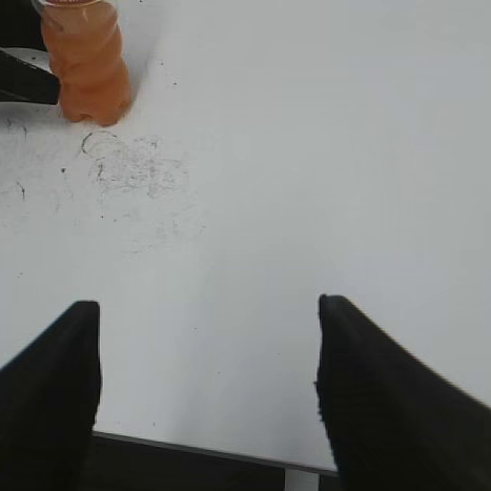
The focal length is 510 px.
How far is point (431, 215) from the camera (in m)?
0.40
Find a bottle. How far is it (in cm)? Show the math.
Position in the image: (86, 63)
Edge pixels: (51, 68), (122, 50)
Apparent span = √((122 − 51)² + (68 − 50)²) = 73 px
Real span ≈ 5.5 cm
Distance = focal length × real span / apparent span = 510 × 5.5 / 73 = 38.4 cm
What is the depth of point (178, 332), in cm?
33.8
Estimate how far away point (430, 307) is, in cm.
35.6
